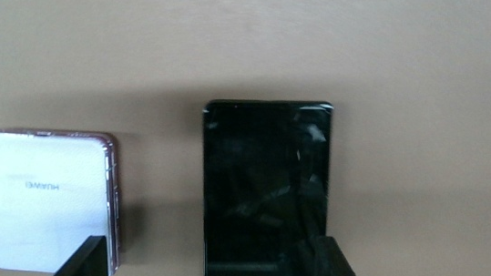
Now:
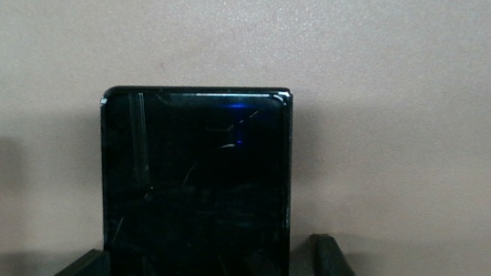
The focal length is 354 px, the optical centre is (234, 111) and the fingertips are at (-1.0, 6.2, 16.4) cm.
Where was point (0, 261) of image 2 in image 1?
[128, 215]
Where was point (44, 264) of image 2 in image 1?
[157, 216]
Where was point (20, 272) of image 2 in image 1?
[139, 222]
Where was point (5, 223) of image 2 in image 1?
[132, 190]
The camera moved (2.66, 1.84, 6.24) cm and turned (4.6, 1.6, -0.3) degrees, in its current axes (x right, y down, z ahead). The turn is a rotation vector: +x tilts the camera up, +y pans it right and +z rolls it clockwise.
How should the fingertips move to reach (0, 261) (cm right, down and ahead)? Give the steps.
In image 1: (128, 215)
Lens distortion: small
Without the rotation = (128, 215) rotated by (-4.6, -1.6, 0.3) degrees = (113, 247)
Parallax in x = 113 - 0 = 113 px
Pixels from centre = 113 - 234 = -121 px
Depth = (focal length * move right - pixels from centre * move ahead) / parallax = (354 * 2.66 - (-121) * 6.24) / 113 = (941.64 - (-755.04)) / 113 = 1696.68 / 113 = 15.0 cm
Right of the camera: about -10.0 cm
Down from the camera: about 6.5 cm
From the fingertips = (right, down, depth) - fingertips = (-10.0, 6.5, 15.0) - (-1.0, 6.2, 16.4) = (-9.0, 0.3, -1.4) cm
Between the fingers? no
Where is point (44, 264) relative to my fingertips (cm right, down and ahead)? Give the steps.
In image 1: (157, 216)
Lens distortion: small
Without the rotation = (157, 216) rotated by (-4.6, -1.6, 0.3) degrees = (144, 248)
Parallax in x = 144 - 44 = 100 px
Pixels from centre = 144 - 234 = -90 px
Depth = (focal length * move right - pixels from centre * move ahead) / parallax = (354 * 2.66 - (-90) * 6.24) / 100 = (941.64 - (-561.6)) / 100 = 1503.24 / 100 = 15.0 cm
Right of the camera = (x - centre x) * depth / focal length = (44 - 234) * 15.0 / 354 = -8.1 cm
Down from the camera = (y - centre y) * depth / focal length = (264 - 111) * 15.0 / 354 = 6.5 cm
From the fingertips = (right, down, depth) - fingertips = (-8.1, 6.5, 15.0) - (-1.0, 6.2, 16.4) = (-7.1, 0.3, -1.4) cm
Between the fingers? no
